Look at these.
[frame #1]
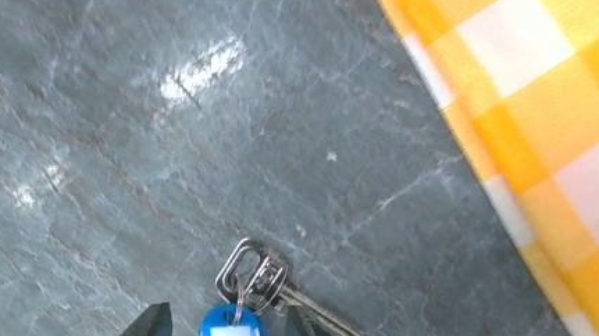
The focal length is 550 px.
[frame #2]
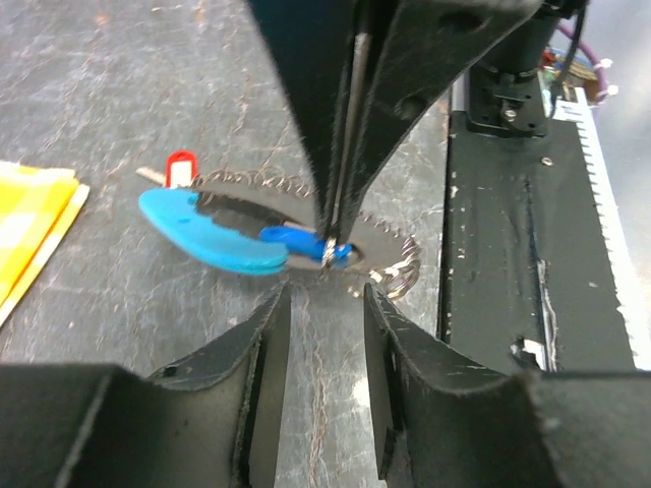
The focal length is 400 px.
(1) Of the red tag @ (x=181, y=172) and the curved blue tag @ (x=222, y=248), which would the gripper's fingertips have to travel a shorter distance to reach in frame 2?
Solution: The curved blue tag
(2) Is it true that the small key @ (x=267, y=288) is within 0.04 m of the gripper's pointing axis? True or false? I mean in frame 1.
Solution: True
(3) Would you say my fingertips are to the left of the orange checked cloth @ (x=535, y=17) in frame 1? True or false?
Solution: True
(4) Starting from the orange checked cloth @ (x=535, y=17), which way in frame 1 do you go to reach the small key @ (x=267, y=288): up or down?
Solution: Down
